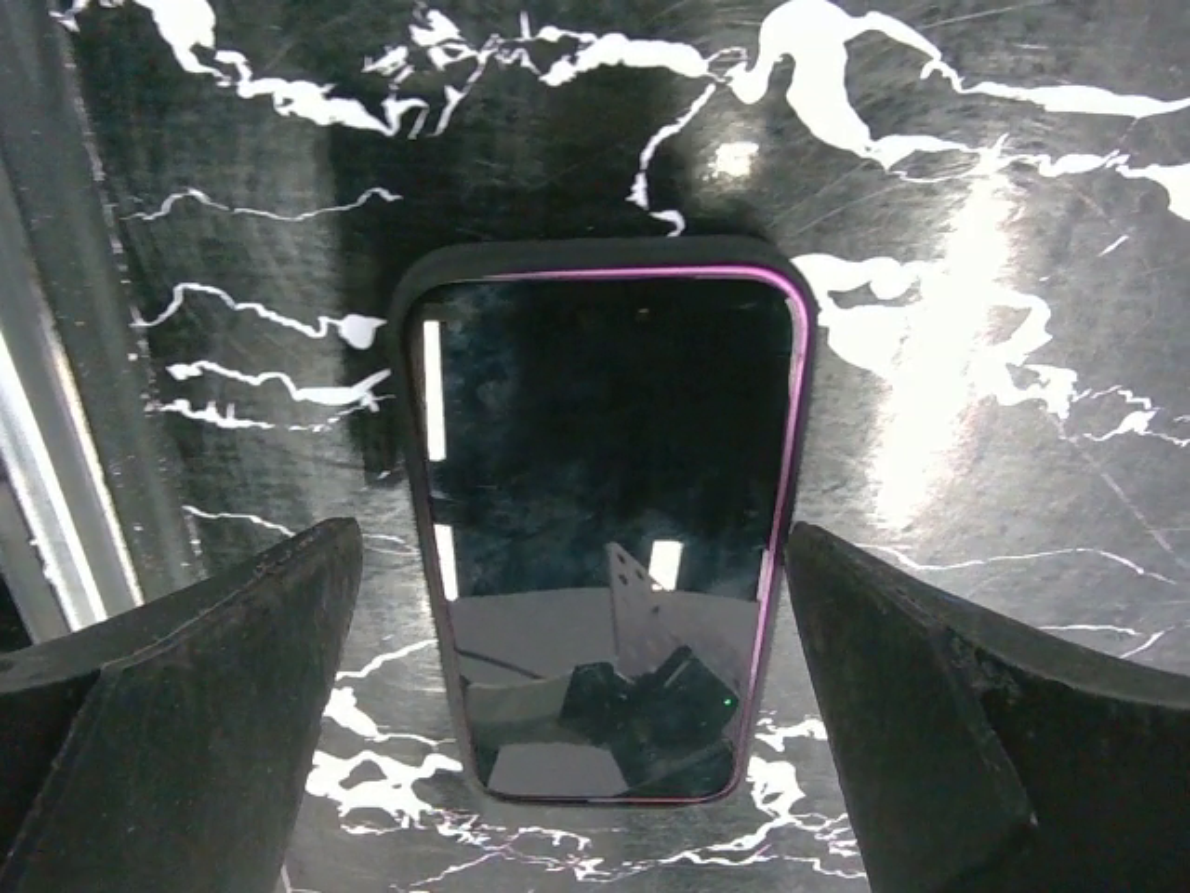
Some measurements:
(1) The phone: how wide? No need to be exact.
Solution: about 8 cm
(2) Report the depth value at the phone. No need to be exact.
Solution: about 14 cm
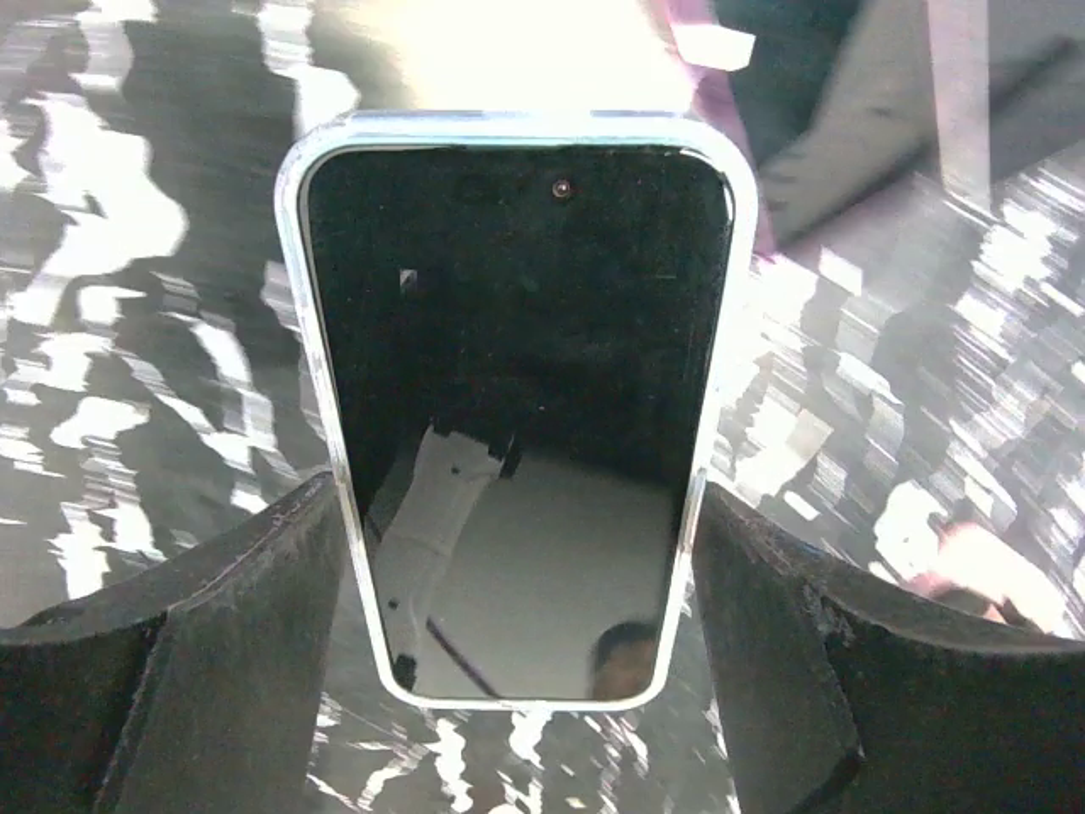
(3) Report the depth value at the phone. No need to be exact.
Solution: about 11 cm
